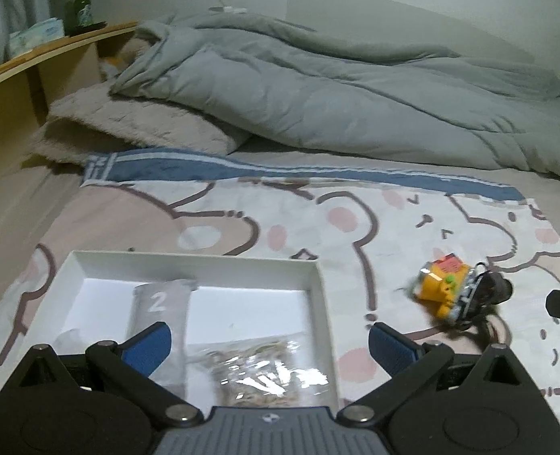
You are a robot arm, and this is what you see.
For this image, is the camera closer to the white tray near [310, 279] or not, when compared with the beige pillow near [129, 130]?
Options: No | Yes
Yes
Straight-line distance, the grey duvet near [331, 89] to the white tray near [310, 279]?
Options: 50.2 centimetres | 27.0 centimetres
50.2 centimetres
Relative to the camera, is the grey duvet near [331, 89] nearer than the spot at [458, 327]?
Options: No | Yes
No
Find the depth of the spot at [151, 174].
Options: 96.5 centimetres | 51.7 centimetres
51.7 centimetres
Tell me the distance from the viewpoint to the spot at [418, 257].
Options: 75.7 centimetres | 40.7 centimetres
40.7 centimetres
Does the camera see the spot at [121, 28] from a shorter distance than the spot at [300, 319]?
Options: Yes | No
No
